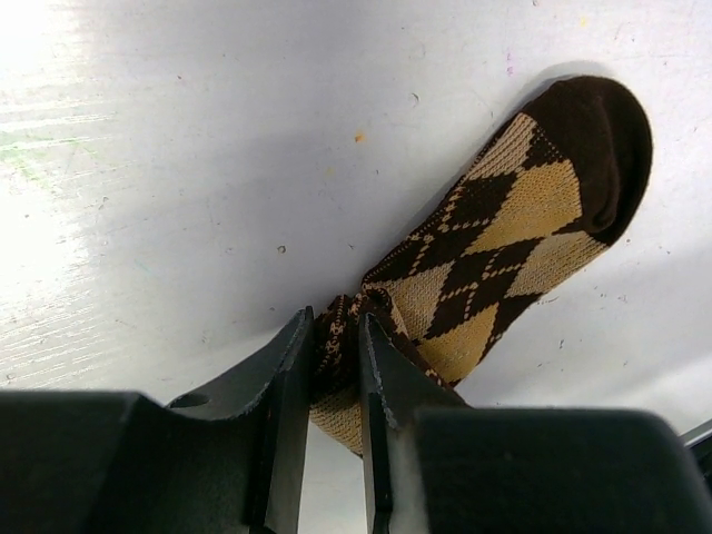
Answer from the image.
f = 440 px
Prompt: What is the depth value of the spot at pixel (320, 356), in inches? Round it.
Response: 6 in, roughly.

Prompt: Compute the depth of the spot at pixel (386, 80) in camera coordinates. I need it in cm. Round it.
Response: It's 13 cm away.

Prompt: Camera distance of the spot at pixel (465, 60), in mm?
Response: That's 137 mm.

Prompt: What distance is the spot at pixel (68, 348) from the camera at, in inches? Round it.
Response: I'd estimate 5 in.

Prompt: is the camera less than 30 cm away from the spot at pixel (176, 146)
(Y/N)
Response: Y

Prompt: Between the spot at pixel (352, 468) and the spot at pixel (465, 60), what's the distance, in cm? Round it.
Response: It comes to 18 cm.

